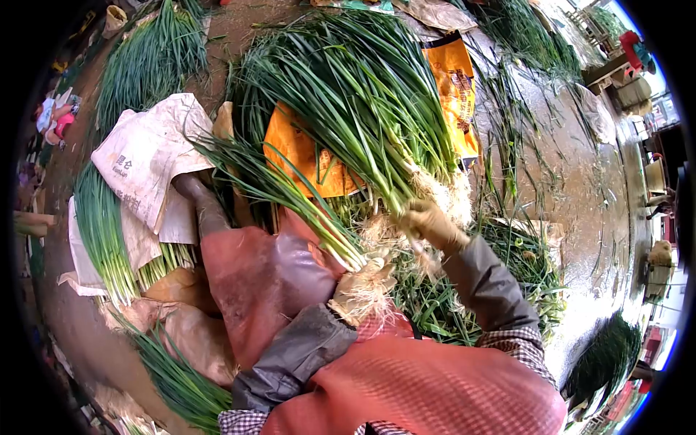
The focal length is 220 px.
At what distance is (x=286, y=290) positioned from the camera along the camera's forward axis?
1.160 feet

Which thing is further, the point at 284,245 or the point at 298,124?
the point at 298,124

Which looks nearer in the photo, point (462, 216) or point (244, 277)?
point (244, 277)

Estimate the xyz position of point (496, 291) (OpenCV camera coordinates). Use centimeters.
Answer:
(24.9, 12.7, 31.8)

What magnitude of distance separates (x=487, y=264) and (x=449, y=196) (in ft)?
0.959

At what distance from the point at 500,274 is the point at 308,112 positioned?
58.0cm

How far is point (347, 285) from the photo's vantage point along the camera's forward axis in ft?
1.167

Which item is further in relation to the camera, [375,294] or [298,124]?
[298,124]

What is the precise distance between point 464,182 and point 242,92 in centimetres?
81.5

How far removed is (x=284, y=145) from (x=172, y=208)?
530 mm

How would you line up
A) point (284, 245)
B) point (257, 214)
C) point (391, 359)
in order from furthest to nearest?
1. point (257, 214)
2. point (284, 245)
3. point (391, 359)

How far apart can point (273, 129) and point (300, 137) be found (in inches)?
3.18

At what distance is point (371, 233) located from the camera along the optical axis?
1.976 feet

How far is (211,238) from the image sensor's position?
1.541ft

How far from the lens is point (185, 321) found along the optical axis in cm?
54.7

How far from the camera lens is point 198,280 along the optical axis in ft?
2.126

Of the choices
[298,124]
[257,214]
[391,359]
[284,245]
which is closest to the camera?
[391,359]

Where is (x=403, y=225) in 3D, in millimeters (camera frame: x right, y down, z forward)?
(89, 12, 397)

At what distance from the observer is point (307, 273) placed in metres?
0.370

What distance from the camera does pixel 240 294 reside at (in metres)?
0.361

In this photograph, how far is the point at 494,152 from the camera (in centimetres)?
80.4

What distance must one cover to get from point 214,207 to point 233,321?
1.246ft

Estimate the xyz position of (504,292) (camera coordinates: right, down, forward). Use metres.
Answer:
(0.260, 0.127, 0.306)
